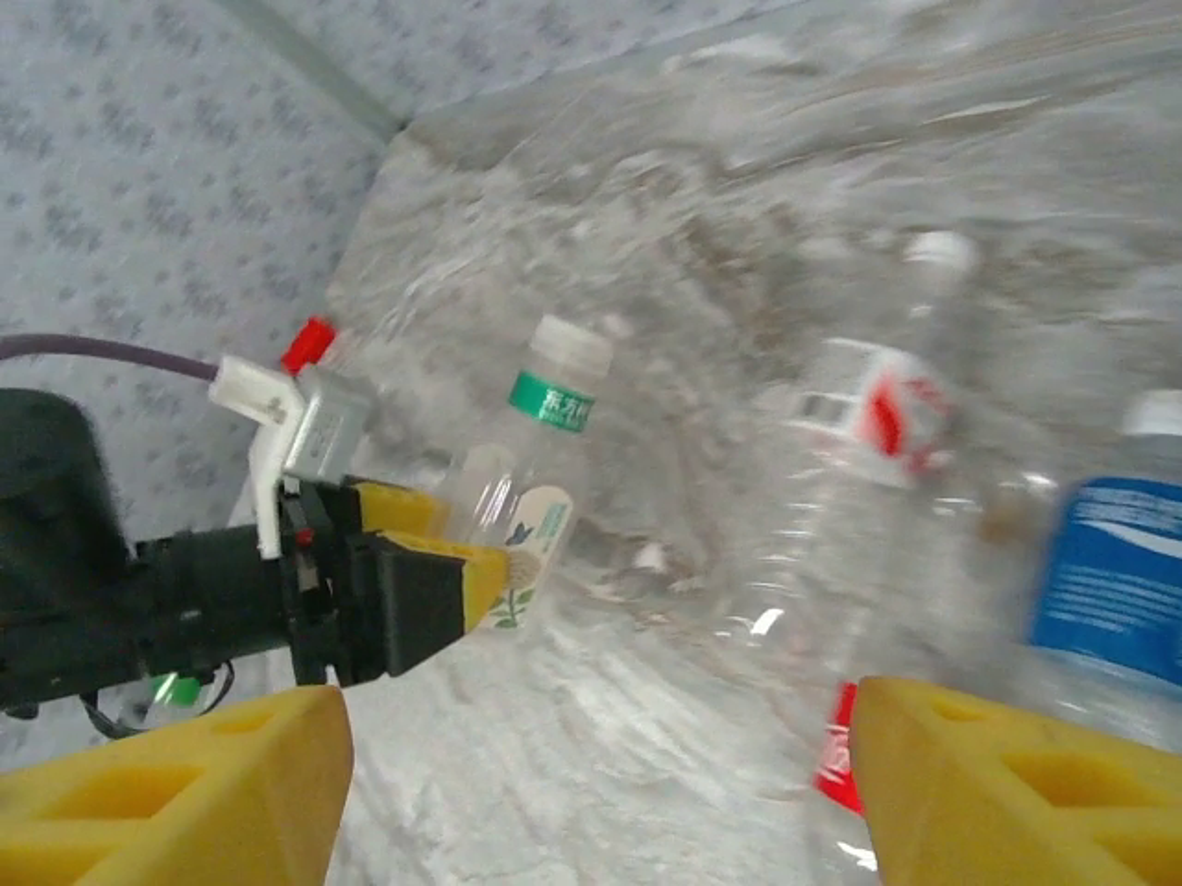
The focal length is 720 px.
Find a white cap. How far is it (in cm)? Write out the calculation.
Position in the image: (564, 342)
Edges: (536, 332), (610, 362)
Apparent size = sqrt((610 - 536)^2 + (362 - 332)^2) = 80 px
True size ≈ 3.7 cm
Depth = focal length * true size / apparent size = 720 * 3.7 / 80 = 33.3 cm
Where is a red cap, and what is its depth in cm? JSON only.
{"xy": [318, 333], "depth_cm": 75.5}
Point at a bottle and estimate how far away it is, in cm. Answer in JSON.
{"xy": [514, 493], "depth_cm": 34.3}
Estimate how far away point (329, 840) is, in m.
0.089
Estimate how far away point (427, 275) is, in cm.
70.0
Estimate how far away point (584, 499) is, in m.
0.487
